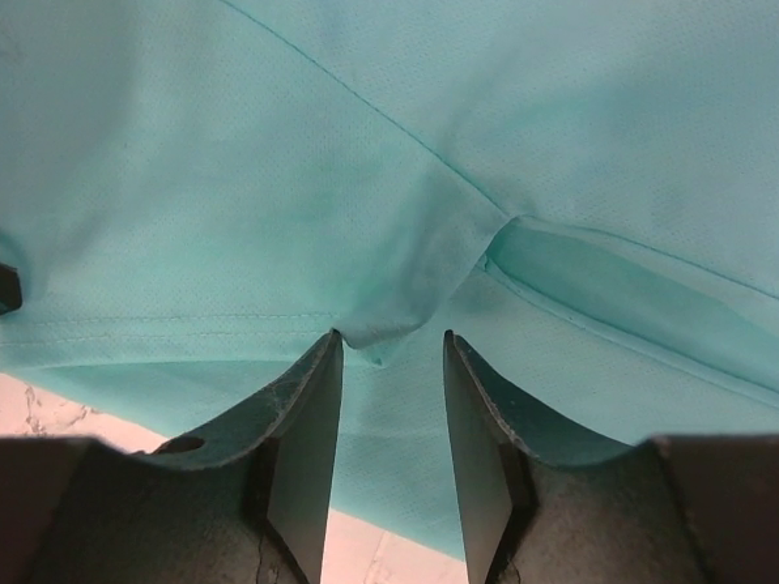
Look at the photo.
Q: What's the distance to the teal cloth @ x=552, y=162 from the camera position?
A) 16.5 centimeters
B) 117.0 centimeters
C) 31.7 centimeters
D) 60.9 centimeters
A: A)
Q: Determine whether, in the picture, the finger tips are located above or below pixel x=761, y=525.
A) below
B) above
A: B)
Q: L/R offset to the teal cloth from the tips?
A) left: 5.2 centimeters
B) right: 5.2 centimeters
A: B)
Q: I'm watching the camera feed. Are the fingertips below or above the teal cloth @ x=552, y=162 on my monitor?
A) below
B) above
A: A)
